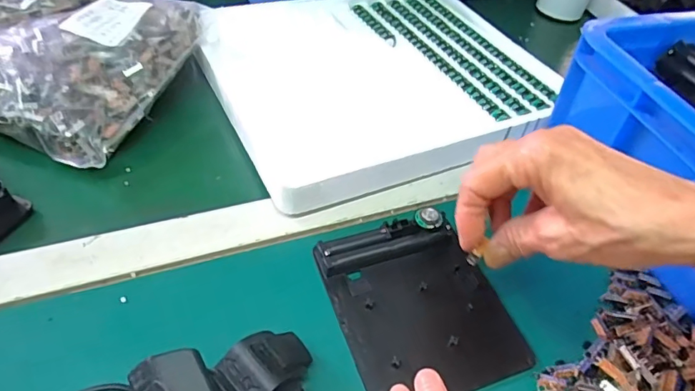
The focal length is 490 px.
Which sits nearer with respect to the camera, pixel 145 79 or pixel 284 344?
pixel 284 344

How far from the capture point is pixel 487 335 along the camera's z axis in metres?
0.32

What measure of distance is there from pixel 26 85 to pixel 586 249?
0.42 metres

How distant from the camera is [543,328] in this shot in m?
0.33

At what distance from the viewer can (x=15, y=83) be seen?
398mm

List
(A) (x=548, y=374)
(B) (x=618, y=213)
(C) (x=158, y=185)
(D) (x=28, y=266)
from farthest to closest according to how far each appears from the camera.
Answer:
1. (C) (x=158, y=185)
2. (D) (x=28, y=266)
3. (A) (x=548, y=374)
4. (B) (x=618, y=213)

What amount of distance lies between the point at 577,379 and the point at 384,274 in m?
0.14

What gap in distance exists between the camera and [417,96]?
0.47 m

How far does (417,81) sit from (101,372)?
1.189 ft

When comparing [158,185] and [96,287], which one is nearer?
[96,287]

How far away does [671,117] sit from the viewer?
0.31 m

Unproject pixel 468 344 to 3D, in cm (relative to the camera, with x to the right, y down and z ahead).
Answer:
(7.8, 9.6, 31.3)

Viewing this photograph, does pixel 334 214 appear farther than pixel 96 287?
Yes

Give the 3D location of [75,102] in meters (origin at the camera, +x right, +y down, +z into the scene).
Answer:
(-0.215, -0.074, 0.400)

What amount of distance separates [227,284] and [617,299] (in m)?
0.27

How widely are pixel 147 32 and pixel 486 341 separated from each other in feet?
1.26

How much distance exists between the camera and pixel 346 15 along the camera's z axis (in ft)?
1.87

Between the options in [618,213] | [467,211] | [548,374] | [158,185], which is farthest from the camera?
[158,185]

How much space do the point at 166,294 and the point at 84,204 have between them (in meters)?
0.11

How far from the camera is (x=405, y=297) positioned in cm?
33.0

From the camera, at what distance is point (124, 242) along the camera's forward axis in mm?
350

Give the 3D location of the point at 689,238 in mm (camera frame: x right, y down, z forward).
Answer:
(142, 18, 197)

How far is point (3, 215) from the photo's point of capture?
1.171 feet
